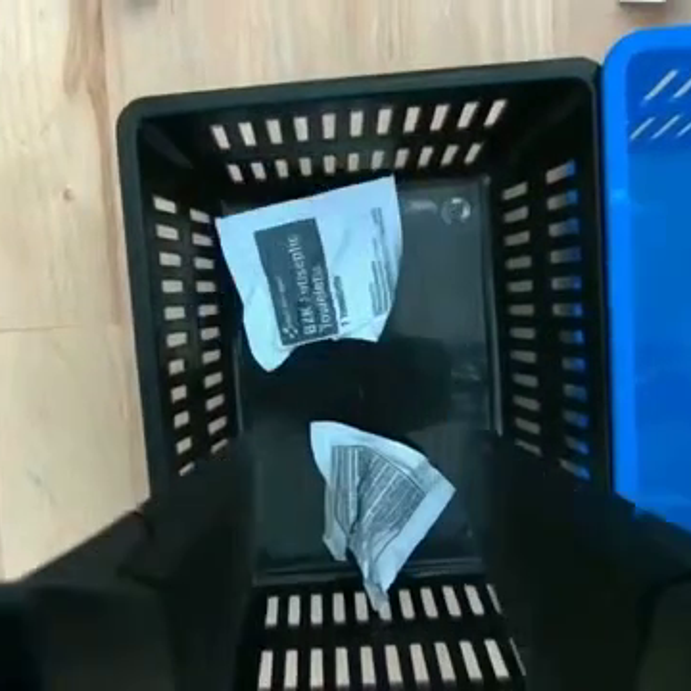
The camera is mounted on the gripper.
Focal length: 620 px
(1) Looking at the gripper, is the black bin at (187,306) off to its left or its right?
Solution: left
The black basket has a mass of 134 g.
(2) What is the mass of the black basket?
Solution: 134 g
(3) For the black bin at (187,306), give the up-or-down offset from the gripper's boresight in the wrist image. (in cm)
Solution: 0.8 up
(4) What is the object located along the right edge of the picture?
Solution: A blue plastic basket
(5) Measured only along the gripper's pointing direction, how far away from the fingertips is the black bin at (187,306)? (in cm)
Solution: 6.5
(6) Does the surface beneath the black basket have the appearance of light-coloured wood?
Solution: Yes, the surface has the appearance of light-coloured wood.
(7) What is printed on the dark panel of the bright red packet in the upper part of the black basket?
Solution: The packet is white, not red; its panel reads "BZK Antiseptic Towelette".
